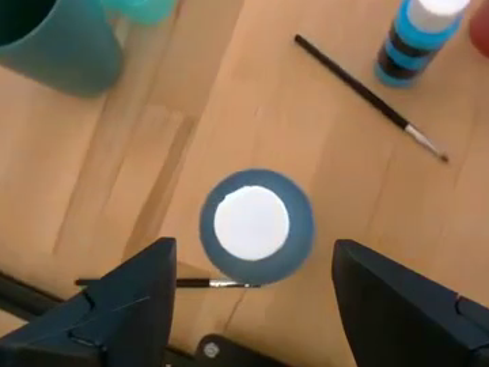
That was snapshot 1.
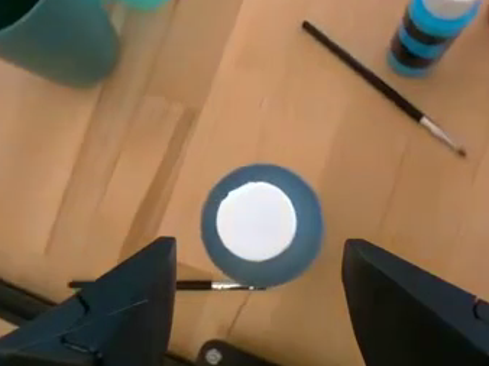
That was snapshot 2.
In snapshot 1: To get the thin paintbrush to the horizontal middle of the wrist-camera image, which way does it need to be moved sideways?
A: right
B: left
B
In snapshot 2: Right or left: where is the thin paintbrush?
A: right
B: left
A
